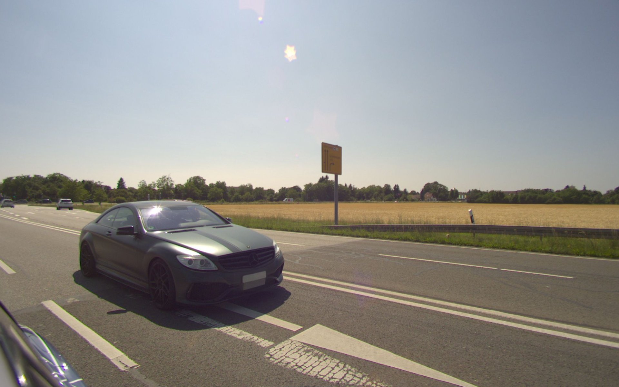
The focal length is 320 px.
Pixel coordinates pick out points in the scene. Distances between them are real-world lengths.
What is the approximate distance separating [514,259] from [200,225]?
7733 millimetres

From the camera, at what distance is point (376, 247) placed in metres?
10.5

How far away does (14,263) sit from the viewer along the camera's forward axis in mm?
7704

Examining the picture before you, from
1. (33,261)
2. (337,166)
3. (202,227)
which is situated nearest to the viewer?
(202,227)

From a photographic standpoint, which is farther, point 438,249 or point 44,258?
point 438,249

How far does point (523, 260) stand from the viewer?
8133mm

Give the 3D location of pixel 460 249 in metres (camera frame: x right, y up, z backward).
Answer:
(5.01, -1.77, -10.32)

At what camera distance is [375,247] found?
10.6 meters

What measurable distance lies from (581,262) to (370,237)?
269 inches

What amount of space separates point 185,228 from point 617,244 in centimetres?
1177

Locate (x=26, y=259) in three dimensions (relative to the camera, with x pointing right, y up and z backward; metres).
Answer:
(-7.11, -1.67, -8.22)

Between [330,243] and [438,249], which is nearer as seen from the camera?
[438,249]

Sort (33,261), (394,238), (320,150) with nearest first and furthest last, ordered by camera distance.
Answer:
(33,261), (394,238), (320,150)

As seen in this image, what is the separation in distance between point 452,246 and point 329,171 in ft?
32.9

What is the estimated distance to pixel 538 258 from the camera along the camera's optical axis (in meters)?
8.44

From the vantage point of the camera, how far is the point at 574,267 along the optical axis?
23.4ft

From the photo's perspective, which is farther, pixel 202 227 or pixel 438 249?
pixel 438 249

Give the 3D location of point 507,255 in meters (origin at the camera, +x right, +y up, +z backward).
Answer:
(5.74, -1.74, -9.11)

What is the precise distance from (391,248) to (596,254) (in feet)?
18.2

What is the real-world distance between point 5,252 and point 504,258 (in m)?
14.0

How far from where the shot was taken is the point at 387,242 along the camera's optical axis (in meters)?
12.3

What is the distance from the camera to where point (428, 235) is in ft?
40.6

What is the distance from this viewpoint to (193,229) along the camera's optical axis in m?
5.62
